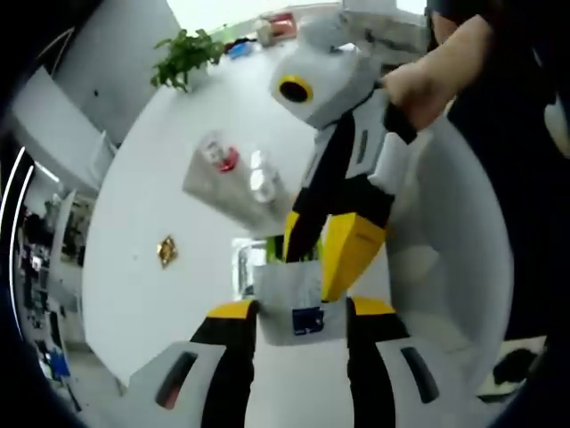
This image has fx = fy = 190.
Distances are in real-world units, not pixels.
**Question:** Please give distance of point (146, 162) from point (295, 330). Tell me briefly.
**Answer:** Approximately 0.746 meters.

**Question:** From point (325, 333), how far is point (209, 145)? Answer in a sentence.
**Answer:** That's roughly 0.244 meters.

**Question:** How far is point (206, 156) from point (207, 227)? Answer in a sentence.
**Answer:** It's about 0.200 meters.

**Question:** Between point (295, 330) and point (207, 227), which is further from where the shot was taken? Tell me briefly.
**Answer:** Farther: point (207, 227)

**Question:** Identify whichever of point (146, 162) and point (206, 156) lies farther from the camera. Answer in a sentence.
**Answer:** It would be point (146, 162).

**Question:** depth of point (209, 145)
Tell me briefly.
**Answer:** Around 0.223 meters.

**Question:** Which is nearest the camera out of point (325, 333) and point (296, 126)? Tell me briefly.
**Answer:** point (325, 333)

